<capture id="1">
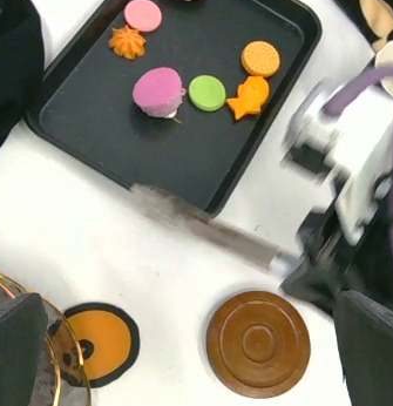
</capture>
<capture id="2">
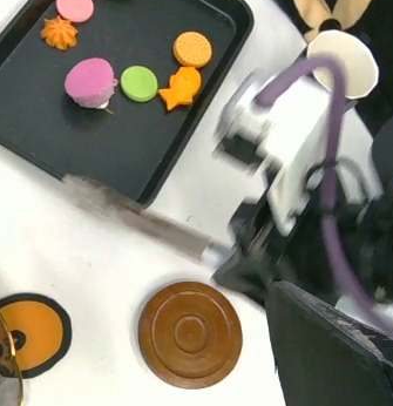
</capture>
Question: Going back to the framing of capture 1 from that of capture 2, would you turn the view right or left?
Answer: Left

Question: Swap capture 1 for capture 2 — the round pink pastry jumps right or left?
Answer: Left

